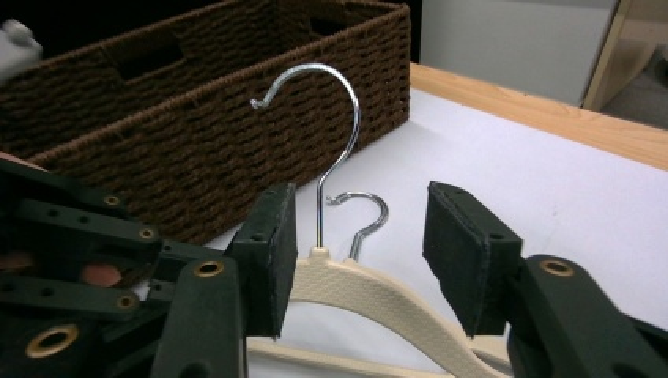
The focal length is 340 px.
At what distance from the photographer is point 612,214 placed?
0.821 feet

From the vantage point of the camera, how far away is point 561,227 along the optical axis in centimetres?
25.0

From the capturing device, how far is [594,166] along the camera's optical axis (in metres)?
0.29

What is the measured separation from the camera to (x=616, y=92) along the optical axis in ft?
4.50

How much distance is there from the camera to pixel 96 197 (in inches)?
5.73

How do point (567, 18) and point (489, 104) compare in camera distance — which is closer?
point (489, 104)

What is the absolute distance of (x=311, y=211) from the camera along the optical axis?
0.30 meters

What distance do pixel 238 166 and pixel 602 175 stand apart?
298mm

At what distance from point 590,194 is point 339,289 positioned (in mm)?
240

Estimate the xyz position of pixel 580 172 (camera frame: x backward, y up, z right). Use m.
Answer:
(-0.287, 0.014, 0.209)

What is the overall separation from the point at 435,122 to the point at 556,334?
1.141 ft

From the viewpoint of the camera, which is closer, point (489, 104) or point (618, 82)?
point (489, 104)

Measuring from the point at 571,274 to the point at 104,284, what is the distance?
0.563 feet

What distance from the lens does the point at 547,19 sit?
1.15m

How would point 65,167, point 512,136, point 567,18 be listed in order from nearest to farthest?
point 65,167 < point 512,136 < point 567,18

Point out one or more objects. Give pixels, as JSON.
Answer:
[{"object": "metal hook", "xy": [356, 115]}]

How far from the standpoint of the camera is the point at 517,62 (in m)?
1.29

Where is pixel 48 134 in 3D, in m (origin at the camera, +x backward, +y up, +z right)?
(-0.394, 0.063, -0.331)
